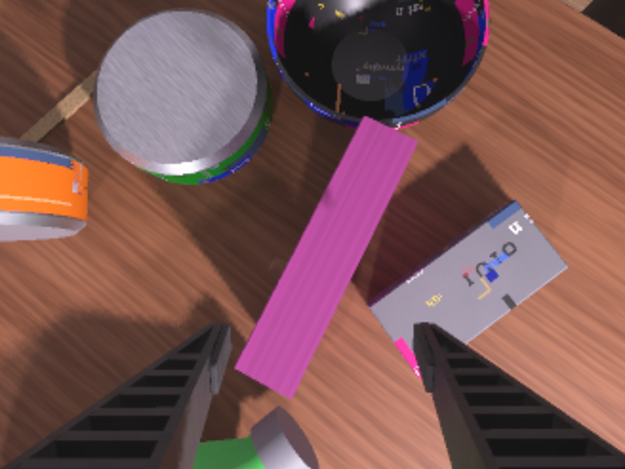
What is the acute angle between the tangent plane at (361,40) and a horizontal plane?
1 deg
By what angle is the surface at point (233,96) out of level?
0 deg
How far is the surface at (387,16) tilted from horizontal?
40 deg
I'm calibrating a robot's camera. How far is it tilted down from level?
85 deg
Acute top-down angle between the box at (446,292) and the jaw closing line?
35 deg
